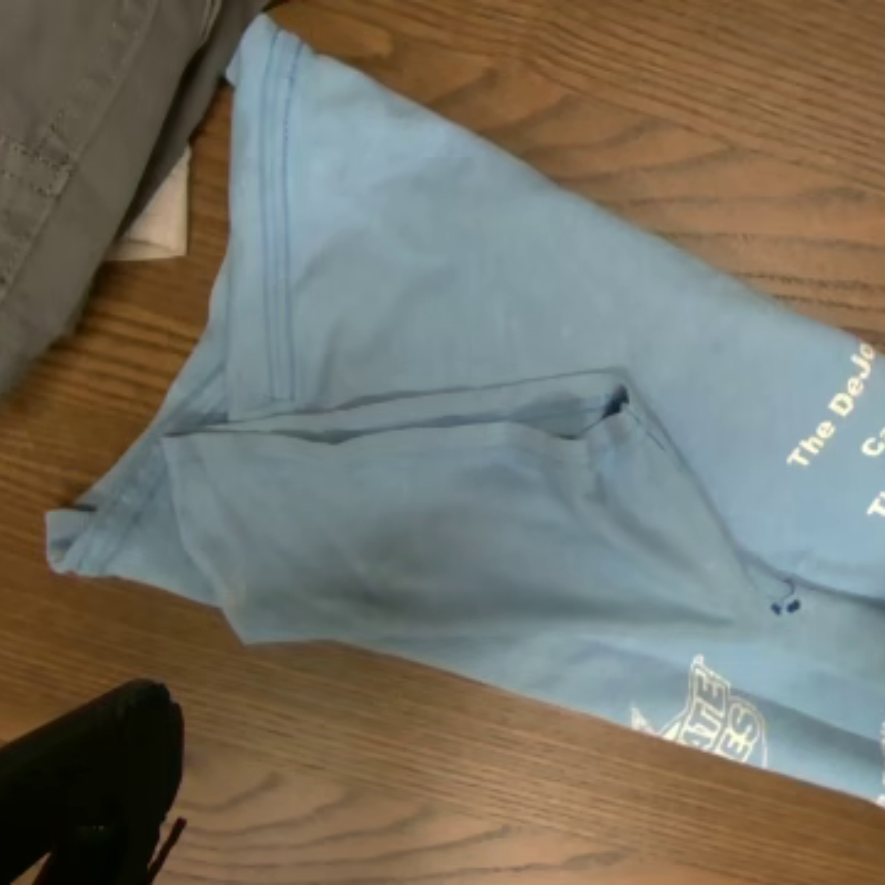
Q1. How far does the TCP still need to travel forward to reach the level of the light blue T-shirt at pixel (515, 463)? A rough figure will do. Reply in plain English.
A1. Counting only the direction the gripper points, the light blue T-shirt at pixel (515, 463) is ahead of the jaw tips by 19 cm.

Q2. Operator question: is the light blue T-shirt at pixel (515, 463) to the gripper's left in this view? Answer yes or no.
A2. Yes.

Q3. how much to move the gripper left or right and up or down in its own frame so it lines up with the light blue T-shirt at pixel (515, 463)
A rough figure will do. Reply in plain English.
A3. To center the light blue T-shirt at pixel (515, 463) on the tool axis, the gripper moves 2 cm to the left and 6 cm down.

